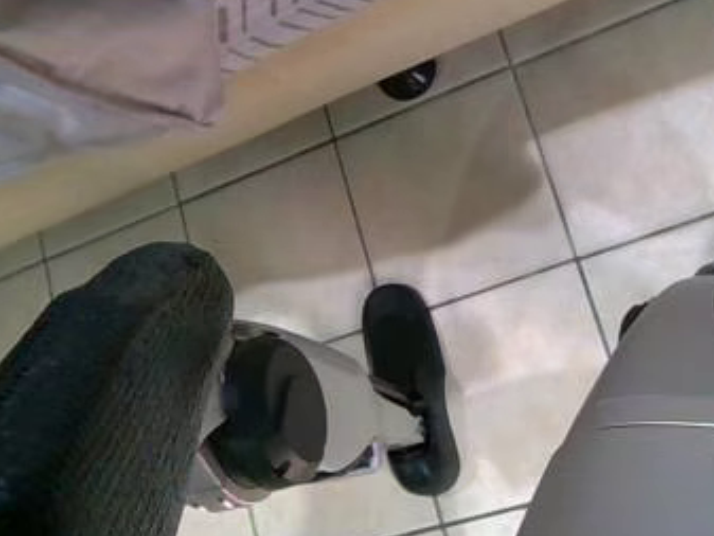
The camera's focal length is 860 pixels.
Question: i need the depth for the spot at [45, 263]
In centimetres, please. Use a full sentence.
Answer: The spot at [45, 263] is at a depth of 92.4 centimetres.

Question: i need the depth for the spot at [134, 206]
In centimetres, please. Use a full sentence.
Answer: The spot at [134, 206] is at a depth of 87.5 centimetres.

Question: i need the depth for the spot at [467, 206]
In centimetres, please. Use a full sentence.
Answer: The spot at [467, 206] is at a depth of 74.7 centimetres.

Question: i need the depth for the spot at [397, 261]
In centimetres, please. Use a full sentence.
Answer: The spot at [397, 261] is at a depth of 77.3 centimetres.

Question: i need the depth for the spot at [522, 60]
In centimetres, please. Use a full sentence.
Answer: The spot at [522, 60] is at a depth of 73.0 centimetres.

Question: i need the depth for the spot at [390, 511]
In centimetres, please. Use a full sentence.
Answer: The spot at [390, 511] is at a depth of 77.2 centimetres.

